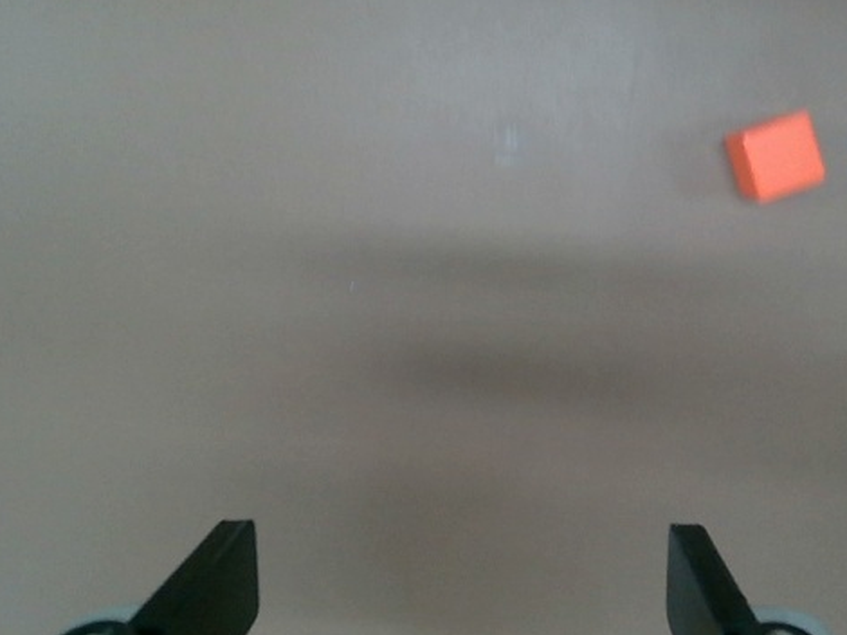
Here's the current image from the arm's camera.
The orange-red cube seen at (777, 159) sits 41.8 cm from the gripper's fingertips.
